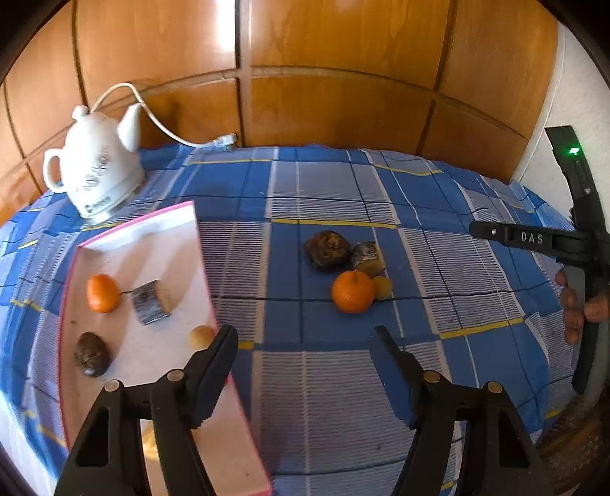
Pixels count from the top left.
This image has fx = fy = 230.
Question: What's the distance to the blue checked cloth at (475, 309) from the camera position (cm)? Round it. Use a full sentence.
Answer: The distance between the lens and the blue checked cloth at (475, 309) is 22 centimetres.

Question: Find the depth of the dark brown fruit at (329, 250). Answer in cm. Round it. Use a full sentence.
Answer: The distance between the lens and the dark brown fruit at (329, 250) is 23 centimetres.

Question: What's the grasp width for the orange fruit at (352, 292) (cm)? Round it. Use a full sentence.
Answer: The span of the orange fruit at (352, 292) from edge to edge is 4 centimetres.

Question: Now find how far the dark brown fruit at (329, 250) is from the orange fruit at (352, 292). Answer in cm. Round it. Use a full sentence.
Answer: In the real scene, the orange fruit at (352, 292) and the dark brown fruit at (329, 250) are separated by 6 centimetres, point to point.

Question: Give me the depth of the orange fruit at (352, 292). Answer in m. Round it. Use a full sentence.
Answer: Along the camera's viewing axis, the orange fruit at (352, 292) is 0.20 metres out.

